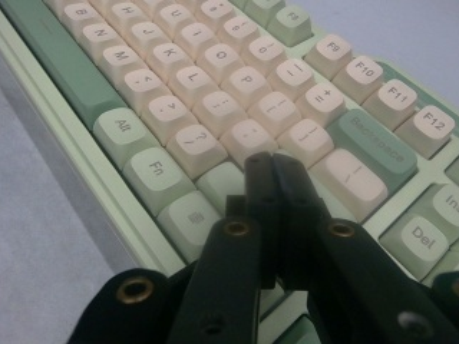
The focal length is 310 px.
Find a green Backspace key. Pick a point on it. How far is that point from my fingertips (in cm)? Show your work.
Where the fingertips would meet: pixel (269, 190), depth ≈ 11.2 cm
Green Backspace key: pixel (375, 146), depth ≈ 12.2 cm
Ahead = object depth − fingertip depth = 12.2 − 11.2 = 1.0 cm
Right of the fingertips ≈ 4.2 cm
Down from the fingertips ≈ -1.6 cm
Total distance = √(ahead² + right² + down²) = √(1.0² + 4.2² + (-1.6)²) = 4.6 cm
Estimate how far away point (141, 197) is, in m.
0.110
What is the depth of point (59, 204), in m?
0.126
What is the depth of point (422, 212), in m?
0.113
